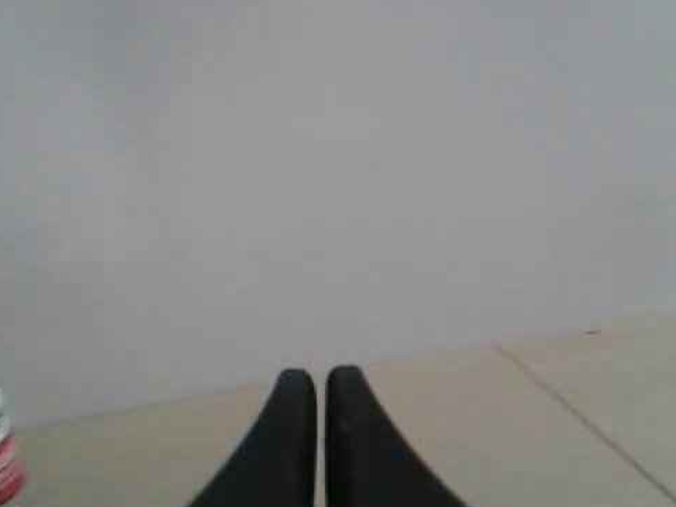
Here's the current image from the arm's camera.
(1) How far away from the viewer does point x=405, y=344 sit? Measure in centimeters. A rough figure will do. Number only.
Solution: 78
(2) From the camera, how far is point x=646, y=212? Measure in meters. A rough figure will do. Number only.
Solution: 0.80
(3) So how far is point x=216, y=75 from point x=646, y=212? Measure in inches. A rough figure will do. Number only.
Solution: 20
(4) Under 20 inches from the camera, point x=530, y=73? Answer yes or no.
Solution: No
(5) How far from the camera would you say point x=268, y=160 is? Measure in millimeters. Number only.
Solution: 656
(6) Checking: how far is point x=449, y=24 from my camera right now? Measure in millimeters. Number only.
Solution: 654
